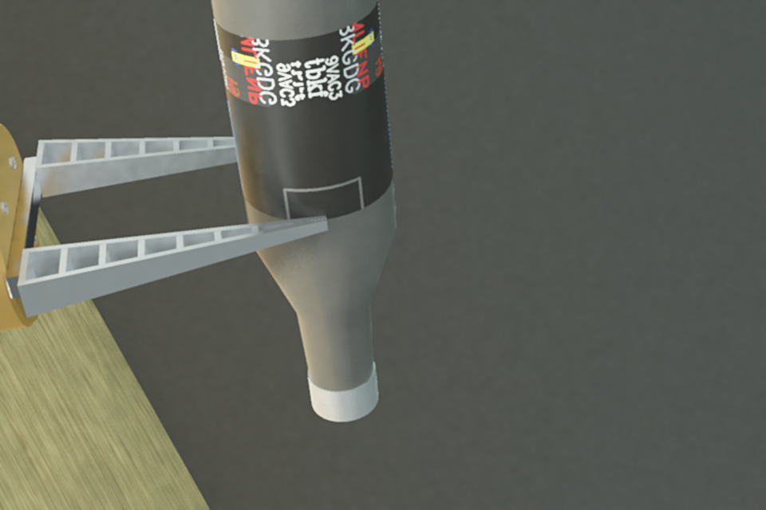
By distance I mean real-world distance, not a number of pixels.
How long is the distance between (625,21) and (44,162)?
1.243 m

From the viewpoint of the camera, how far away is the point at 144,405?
1533mm

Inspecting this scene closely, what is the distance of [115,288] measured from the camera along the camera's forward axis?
0.464 m

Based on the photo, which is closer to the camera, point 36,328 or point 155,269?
point 155,269

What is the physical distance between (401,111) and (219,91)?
0.239m

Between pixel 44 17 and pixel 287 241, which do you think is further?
pixel 44 17

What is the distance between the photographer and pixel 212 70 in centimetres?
166.7

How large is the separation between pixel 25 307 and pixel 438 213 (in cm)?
117.5

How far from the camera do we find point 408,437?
5.101ft

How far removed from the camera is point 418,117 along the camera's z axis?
1.641 meters

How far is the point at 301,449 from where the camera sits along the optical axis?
61.32 inches

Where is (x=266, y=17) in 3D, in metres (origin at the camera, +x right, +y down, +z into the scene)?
(-0.040, -0.081, 0.436)

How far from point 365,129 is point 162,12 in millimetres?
1280

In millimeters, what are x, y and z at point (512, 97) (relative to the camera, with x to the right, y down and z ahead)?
(167, -203, 1641)

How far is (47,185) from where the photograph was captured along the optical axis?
20.64 inches

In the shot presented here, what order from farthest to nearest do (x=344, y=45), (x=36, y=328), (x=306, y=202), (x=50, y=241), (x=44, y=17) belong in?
(x=44, y=17), (x=50, y=241), (x=36, y=328), (x=306, y=202), (x=344, y=45)

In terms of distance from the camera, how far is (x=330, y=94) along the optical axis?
0.454 m
